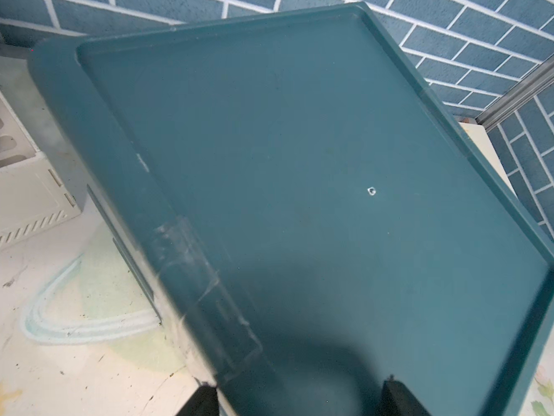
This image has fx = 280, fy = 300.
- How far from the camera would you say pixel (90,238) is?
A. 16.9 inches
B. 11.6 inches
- B
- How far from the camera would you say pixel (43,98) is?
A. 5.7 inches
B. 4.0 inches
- B
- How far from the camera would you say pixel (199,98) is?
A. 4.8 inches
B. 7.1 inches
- A
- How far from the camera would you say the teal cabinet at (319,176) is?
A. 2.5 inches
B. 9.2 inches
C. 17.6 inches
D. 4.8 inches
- D
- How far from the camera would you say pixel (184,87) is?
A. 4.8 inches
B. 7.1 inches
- A
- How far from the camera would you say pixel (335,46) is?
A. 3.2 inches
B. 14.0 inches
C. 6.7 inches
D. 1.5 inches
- C
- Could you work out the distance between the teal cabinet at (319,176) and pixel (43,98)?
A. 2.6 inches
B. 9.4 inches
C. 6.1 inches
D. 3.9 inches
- D
